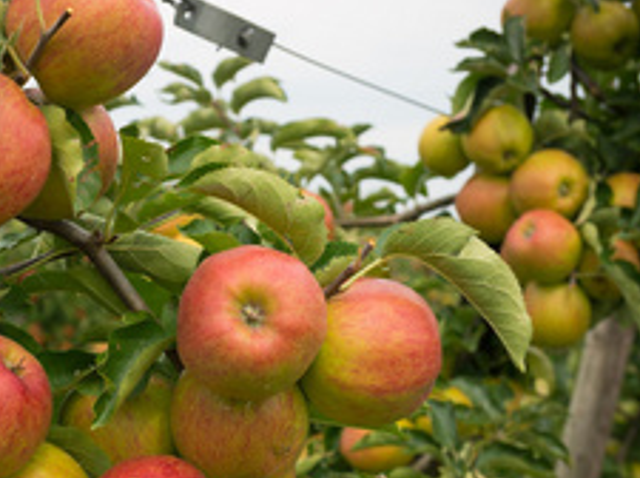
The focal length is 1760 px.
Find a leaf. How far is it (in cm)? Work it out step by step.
Position in the image: (467, 274)
Endpoints: (408, 223), (530, 334)
Apparent size = √((530 − 408)² + (334 − 223)²) = 165 px
Actual size ≈ 8.5 cm
Distance = focal length × actual size / apparent size = 1760 × 8.5 / 165 = 90.7 cm
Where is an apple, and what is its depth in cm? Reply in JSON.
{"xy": [89, 29], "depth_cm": 86.6}
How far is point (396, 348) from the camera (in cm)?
86.6
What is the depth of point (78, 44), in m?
0.868
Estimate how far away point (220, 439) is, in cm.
87.4
